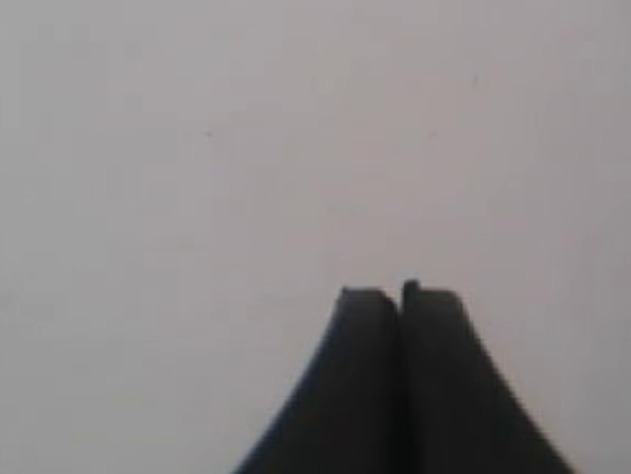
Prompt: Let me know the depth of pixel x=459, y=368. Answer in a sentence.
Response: I'd say 0.101 metres.

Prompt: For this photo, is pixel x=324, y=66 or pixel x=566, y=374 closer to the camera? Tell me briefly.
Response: Going with pixel x=566, y=374.

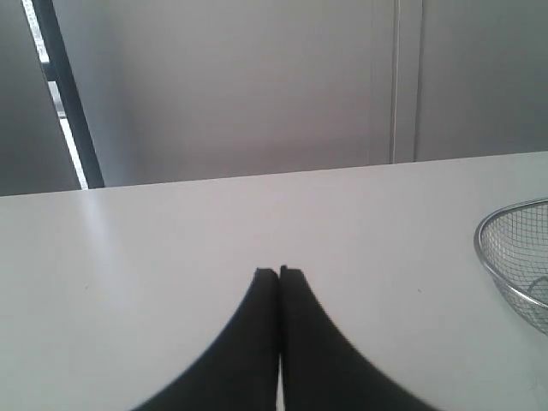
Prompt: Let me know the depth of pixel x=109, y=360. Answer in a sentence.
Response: I'd say 0.368 metres.

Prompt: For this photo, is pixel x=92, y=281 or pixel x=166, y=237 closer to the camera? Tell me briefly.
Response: Going with pixel x=92, y=281.

